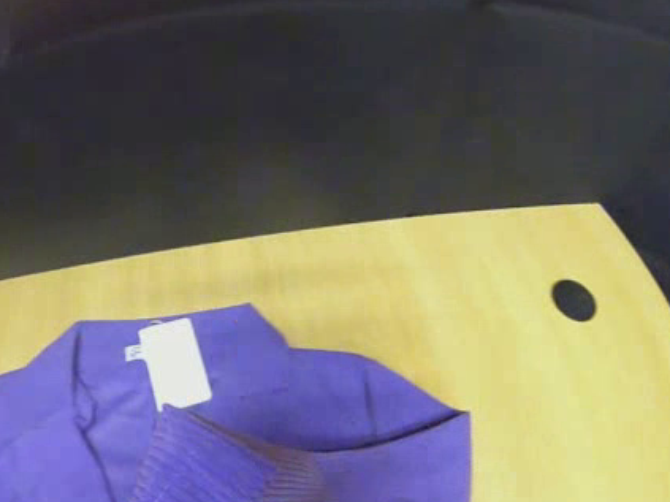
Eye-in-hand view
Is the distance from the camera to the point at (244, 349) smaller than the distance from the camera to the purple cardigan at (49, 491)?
No.
